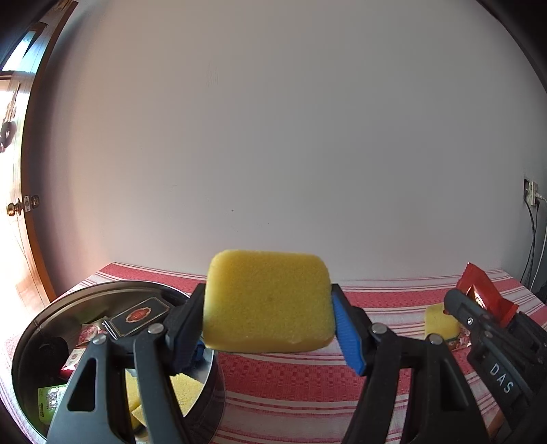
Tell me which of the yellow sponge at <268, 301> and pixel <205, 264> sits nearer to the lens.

The yellow sponge at <268, 301> is nearer.

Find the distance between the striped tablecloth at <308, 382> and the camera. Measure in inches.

7.0 inches, roughly.

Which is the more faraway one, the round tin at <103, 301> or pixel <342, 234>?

It would be pixel <342, 234>.

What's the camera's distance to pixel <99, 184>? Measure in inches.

15.2 inches or so.

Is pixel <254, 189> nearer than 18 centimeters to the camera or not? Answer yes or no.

no

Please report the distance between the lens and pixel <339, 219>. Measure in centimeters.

Close to 35.3 centimeters.

